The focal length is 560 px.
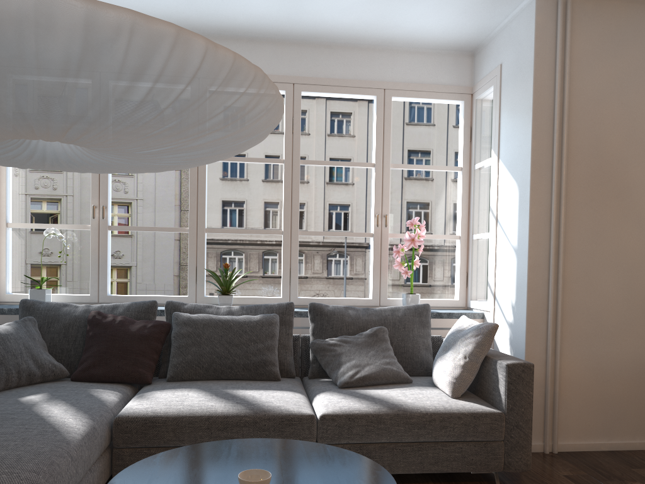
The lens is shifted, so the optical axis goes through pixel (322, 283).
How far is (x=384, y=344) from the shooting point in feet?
11.3

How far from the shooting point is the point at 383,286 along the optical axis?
14.0ft

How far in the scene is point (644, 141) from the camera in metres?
3.47

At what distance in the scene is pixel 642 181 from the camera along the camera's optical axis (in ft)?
11.4

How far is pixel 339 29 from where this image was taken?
393cm

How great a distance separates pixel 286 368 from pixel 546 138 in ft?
6.96

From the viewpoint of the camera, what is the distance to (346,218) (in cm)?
5739

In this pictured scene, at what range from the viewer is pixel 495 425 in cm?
279

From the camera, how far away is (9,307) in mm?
3655

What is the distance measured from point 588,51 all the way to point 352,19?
1.51 metres

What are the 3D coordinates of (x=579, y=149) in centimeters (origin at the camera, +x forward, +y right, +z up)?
(342, 158, 82)

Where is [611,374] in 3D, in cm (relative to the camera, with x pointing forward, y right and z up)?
(349, 181, -57)

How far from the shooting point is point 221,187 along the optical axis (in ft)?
194

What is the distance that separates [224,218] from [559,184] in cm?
5735

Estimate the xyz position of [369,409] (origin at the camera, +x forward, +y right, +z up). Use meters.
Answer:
(2.76, 0.23, -0.62)

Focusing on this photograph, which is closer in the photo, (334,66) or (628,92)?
(628,92)

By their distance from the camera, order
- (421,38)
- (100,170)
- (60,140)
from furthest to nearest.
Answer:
1. (421,38)
2. (100,170)
3. (60,140)

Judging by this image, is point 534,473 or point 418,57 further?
point 418,57

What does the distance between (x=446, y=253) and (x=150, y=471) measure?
52605 mm

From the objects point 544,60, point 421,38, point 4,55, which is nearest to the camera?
point 4,55

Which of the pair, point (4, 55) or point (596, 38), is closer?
point (4, 55)

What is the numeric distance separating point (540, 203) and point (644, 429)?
1587 millimetres

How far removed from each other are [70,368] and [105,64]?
98.1 inches
